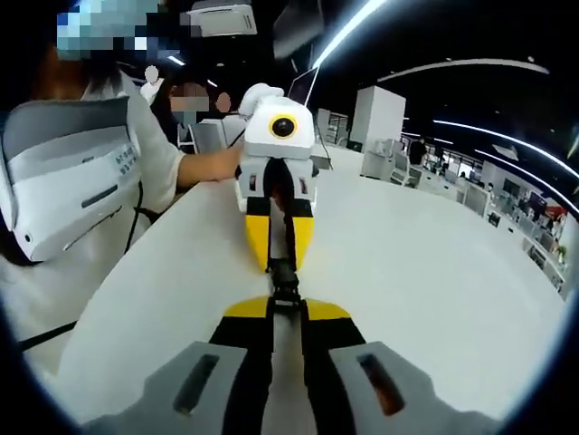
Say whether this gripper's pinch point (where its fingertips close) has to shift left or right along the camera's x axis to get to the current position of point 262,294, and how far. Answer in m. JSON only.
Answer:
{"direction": "left", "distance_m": 0.032}

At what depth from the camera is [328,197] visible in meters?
0.389

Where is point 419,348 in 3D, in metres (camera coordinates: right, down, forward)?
(0.105, 0.104, 0.098)

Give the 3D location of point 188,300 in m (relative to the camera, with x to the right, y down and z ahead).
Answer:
(-0.076, 0.063, 0.122)

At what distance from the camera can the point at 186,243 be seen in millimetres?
184

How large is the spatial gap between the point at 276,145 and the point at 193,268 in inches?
5.79

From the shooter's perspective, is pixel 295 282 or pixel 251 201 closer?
pixel 295 282

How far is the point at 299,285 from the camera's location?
0.159m

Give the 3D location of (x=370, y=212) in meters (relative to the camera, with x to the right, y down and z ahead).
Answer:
(0.159, -0.010, 0.347)

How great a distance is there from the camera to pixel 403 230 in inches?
11.63

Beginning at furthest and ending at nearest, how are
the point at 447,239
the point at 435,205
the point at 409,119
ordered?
the point at 409,119 → the point at 435,205 → the point at 447,239

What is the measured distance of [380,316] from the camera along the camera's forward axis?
0.132 m

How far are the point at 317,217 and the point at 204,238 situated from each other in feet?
0.554

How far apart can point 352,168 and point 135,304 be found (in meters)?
2.262

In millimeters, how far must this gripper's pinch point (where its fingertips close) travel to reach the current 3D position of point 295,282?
18

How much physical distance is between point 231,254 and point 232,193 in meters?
0.174

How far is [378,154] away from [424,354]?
4693 mm

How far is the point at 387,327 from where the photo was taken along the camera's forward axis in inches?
4.77

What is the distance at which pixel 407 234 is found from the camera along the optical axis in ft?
0.936

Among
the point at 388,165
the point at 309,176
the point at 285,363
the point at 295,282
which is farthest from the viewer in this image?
the point at 388,165

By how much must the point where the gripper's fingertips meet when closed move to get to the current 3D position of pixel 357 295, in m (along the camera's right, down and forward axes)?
(0.051, 0.015, 0.026)

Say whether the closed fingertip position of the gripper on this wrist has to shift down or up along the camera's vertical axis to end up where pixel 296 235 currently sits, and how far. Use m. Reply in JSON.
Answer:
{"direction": "up", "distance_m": 0.039}

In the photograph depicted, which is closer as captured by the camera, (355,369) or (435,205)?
(355,369)

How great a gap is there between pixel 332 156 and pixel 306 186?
6.556 ft

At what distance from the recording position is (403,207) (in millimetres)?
426

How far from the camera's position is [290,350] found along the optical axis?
102 mm
